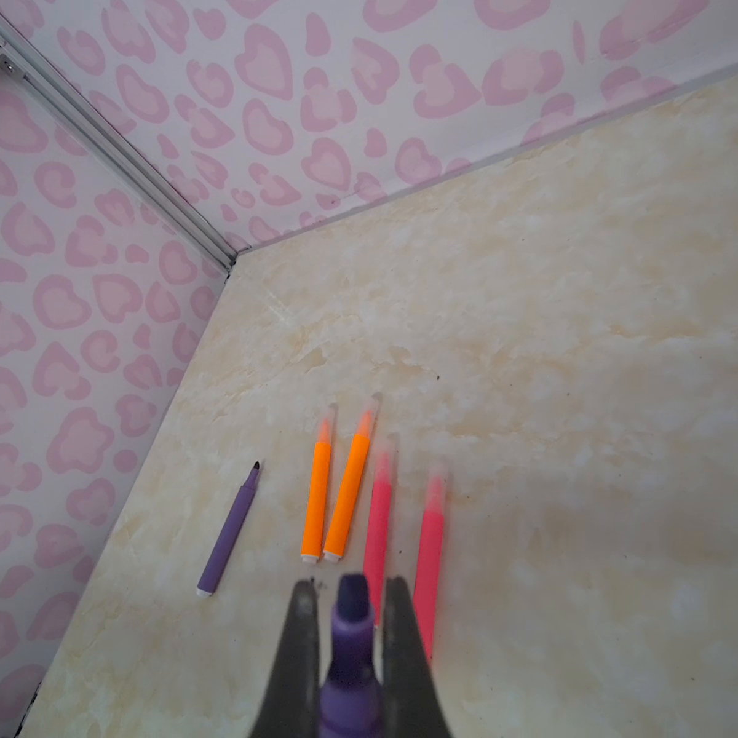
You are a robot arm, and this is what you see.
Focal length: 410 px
From the camera's viewpoint, would 'go left of the purple pen @ column 236, row 516' be a good hint for finding the pen cap @ column 376, row 401?
Answer: No
If the column index for the purple pen @ column 236, row 516 were accidentally copied from the orange pen @ column 347, row 495, would it be too small or too large, with columns numbered left to right?
Answer: Too large
